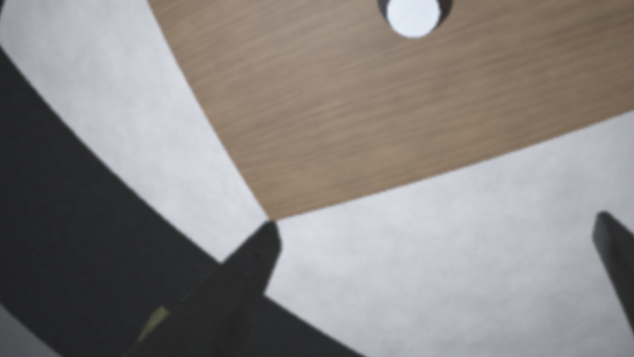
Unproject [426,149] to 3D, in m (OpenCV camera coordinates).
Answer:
(0.117, -0.031, 0.459)

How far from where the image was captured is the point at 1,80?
1.81 m

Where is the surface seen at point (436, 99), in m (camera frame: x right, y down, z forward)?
(0.121, -0.080, 0.424)

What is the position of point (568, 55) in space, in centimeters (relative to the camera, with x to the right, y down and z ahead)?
(24.4, -11.7, 36.4)

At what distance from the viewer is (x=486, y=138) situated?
43.6cm

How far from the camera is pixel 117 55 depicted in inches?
19.09

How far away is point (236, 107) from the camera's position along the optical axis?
0.48 meters

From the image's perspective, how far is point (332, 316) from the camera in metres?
0.66

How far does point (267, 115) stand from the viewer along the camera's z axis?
48.0 cm

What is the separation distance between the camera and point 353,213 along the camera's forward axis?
532mm

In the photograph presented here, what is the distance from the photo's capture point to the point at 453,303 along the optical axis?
59.3 centimetres

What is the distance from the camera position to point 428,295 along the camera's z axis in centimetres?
59.1
